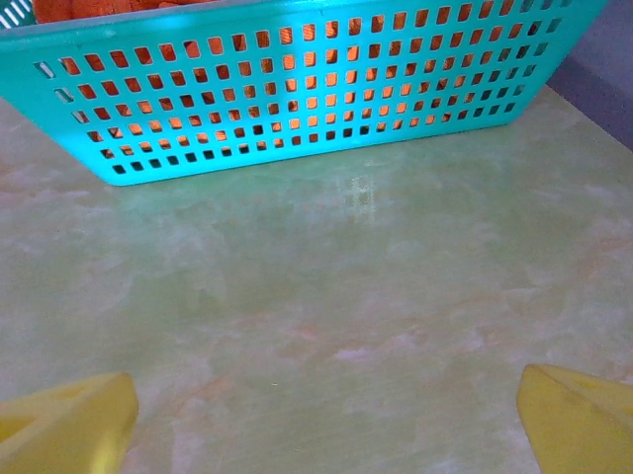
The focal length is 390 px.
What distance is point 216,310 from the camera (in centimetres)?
18.3

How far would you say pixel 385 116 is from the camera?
22.8 centimetres

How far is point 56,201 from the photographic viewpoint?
0.792 ft

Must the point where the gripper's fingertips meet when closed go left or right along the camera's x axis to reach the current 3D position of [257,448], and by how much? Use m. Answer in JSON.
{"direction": "left", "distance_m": 0.025}

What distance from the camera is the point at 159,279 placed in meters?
0.197

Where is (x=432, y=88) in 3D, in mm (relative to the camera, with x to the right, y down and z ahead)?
(63, -84, 214)

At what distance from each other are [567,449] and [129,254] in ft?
0.675

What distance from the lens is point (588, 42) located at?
318 mm

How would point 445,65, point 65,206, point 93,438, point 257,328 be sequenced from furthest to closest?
point 65,206 > point 445,65 > point 257,328 > point 93,438

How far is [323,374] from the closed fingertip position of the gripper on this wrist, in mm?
70

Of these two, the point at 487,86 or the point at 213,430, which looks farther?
the point at 487,86

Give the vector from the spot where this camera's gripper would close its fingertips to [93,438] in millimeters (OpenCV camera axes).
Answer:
(-48, 5, -14)

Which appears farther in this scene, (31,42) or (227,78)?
(227,78)

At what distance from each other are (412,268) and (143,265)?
0.459 feet

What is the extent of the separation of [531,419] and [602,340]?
102mm

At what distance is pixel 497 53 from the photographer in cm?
19.9

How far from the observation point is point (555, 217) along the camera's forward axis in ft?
0.683

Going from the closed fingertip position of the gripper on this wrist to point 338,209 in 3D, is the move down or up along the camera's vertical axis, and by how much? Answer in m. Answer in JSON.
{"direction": "up", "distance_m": 0.052}

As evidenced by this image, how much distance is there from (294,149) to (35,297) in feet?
0.530

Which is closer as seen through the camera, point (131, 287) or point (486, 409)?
point (486, 409)

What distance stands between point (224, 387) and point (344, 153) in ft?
0.532

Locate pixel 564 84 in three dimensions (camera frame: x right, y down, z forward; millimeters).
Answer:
(223, -140, 347)

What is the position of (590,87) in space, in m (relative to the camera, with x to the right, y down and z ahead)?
(0.228, -0.126, 0.320)

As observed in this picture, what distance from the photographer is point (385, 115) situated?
0.749ft

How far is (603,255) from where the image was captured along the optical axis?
0.624 feet

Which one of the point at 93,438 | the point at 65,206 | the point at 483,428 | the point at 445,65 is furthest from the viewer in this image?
the point at 65,206

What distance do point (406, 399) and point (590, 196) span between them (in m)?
0.163
